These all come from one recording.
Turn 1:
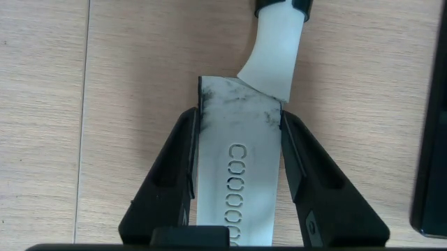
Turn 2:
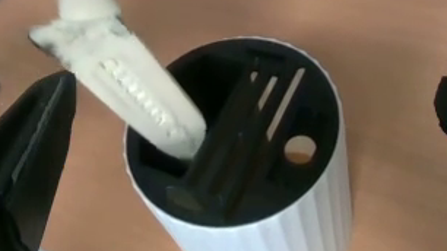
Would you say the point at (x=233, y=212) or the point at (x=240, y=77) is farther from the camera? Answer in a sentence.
Depth comparison of the point at (x=233, y=212) and the point at (x=240, y=77): the farther is the point at (x=240, y=77).
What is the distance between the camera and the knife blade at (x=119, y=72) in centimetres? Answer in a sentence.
Relative to the camera, the knife blade at (x=119, y=72) sits at a depth of 28.5 cm.
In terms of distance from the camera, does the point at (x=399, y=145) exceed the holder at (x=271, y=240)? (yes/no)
Yes
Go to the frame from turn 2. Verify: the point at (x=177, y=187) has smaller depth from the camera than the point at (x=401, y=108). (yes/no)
Yes
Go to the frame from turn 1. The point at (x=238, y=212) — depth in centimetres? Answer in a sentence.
The point at (x=238, y=212) lies at roughly 12.5 cm from the camera.
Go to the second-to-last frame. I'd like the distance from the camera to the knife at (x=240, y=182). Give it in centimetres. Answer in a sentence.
Seen from the camera, the knife at (x=240, y=182) lies at a depth of 12.5 cm.
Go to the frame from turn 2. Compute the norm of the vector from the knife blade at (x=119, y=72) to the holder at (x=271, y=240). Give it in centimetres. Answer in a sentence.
The knife blade at (x=119, y=72) and the holder at (x=271, y=240) are 14.5 cm apart.
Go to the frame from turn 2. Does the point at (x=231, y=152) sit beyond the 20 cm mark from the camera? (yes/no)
Yes
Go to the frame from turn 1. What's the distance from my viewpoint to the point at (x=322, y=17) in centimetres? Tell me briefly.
The point at (x=322, y=17) sits 13.4 cm from the camera.
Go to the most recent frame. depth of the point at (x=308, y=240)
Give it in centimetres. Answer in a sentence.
From the lens, the point at (x=308, y=240) is about 34.6 cm away.
